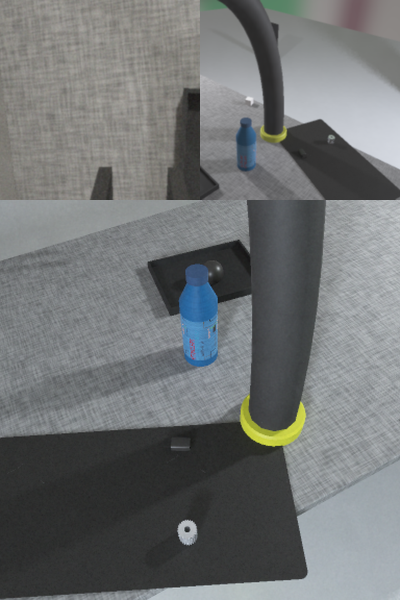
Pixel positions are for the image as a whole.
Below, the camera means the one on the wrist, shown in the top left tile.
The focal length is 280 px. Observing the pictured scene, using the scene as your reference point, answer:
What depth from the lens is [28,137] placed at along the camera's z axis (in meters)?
0.330

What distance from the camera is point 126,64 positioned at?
0.281m

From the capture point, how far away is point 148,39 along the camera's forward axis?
27.2 centimetres

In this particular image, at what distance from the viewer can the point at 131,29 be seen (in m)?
0.278
